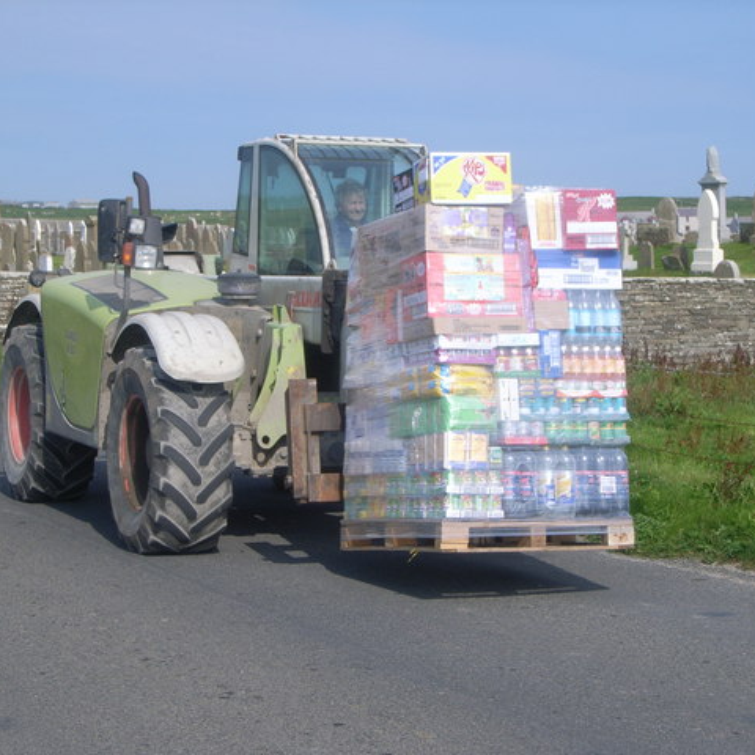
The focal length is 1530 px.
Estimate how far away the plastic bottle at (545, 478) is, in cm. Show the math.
Opposite edges: (544, 449), (546, 516)
Physical size ≈ 33.5 cm
Size in the image = √((546 − 544)² + (516 − 449)²) = 67 px
Depth = focal length × physical size ÷ size in the image = 1530 × 33.5 ÷ 67 = 765.0 cm
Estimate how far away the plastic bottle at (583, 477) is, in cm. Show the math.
Opposite edges: (582, 447), (585, 515)
Physical size ≈ 34.5 cm
Size in the image = √((585 − 582)² + (515 − 447)²) = 68 px
Depth = focal length × physical size ÷ size in the image = 1530 × 34.5 ÷ 68 = 776.2 cm
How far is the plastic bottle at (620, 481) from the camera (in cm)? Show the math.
Opposite edges: (618, 449), (622, 514)
Physical size ≈ 33.5 cm
Size in the image = √((622 − 618)² + (514 − 449)²) = 65 px
Depth = focal length × physical size ÷ size in the image = 1530 × 33.5 ÷ 65 = 788.5 cm
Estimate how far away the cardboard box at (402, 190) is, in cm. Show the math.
Opposite edges: (402, 171), (404, 210)
Physical size ≈ 21.0 cm
Size in the image = √((404 − 402)² + (210 − 171)²) = 39 px
Depth = focal length × physical size ÷ size in the image = 1530 × 21.0 ÷ 39 = 823.8 cm
